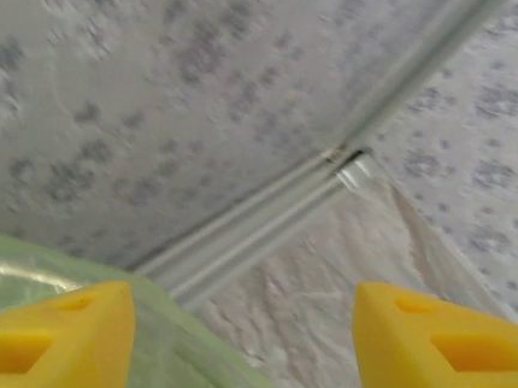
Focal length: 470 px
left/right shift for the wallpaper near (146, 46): left 3.6 cm
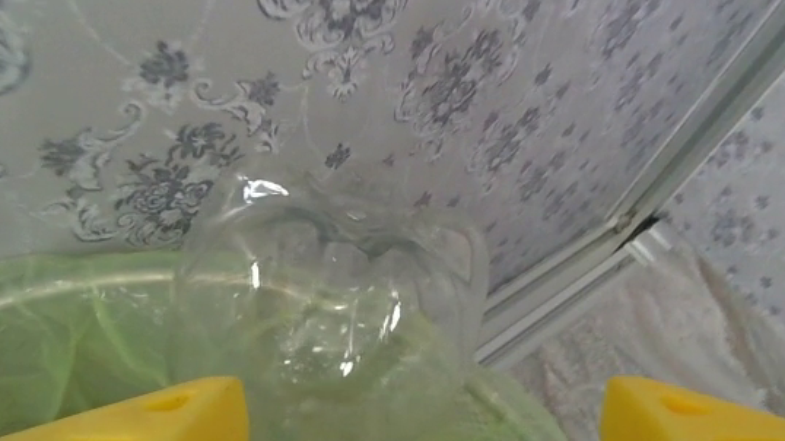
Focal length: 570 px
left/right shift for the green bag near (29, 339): left 11.1 cm
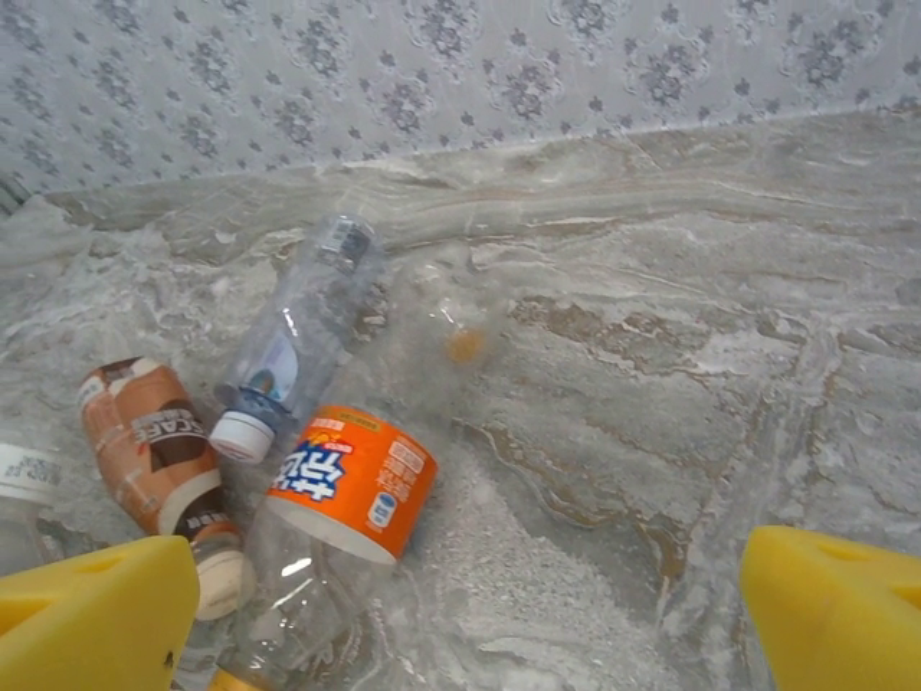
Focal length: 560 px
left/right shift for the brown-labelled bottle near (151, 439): left 16.9 cm
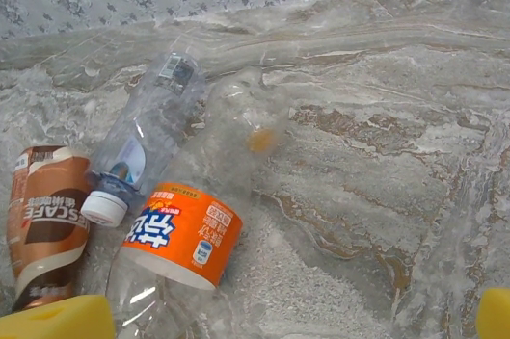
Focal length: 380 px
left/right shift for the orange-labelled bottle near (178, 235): left 7.0 cm
